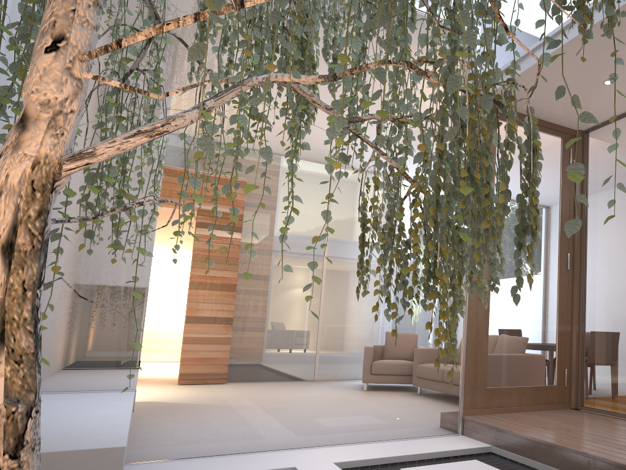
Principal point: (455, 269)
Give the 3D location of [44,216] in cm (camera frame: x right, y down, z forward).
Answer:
(-65, -8, 81)

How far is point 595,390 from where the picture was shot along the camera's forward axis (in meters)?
4.23

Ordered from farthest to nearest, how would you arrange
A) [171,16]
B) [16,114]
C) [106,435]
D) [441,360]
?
[441,360] > [171,16] > [106,435] > [16,114]

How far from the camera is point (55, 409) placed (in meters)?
2.16

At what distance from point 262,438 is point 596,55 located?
10.5ft

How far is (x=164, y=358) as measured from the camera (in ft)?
9.42

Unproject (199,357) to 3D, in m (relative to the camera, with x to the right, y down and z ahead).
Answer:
(-1.48, 0.51, 2.96)

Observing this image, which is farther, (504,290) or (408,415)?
(504,290)

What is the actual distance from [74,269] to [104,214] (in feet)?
7.05

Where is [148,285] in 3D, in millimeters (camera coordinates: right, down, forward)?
(-1717, 87, 2859)

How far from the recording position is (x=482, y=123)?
40.8 inches

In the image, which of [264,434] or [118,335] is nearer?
[118,335]

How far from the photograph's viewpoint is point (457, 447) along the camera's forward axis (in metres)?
3.39

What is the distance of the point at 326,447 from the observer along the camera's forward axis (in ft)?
10.8

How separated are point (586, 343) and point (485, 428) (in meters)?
1.30

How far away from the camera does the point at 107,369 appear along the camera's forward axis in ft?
8.96

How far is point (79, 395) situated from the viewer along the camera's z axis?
8.42 feet

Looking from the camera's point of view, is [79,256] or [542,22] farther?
[79,256]

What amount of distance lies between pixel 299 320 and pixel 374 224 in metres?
1.70

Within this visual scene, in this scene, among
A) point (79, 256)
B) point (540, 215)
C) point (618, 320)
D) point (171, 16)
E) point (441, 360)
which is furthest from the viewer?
point (540, 215)

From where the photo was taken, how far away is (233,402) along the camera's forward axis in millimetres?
3034

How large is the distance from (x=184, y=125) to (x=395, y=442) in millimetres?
2903

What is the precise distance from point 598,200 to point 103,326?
3625mm
